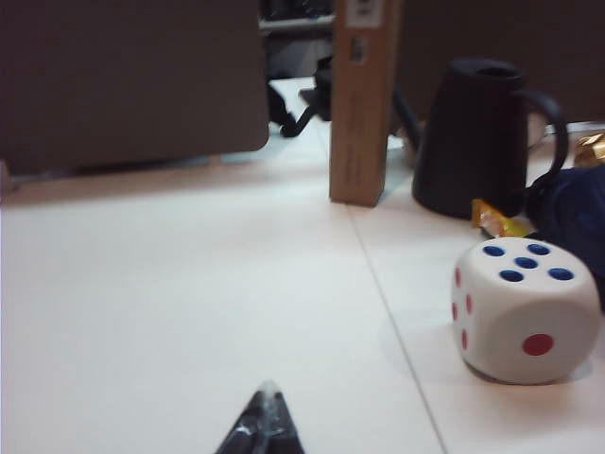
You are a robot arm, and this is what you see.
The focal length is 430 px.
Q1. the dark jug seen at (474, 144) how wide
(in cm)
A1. about 16.3 centimetres

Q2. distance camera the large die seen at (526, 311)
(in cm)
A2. about 28.9 centimetres

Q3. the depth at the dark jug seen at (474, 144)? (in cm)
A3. about 52.4 centimetres

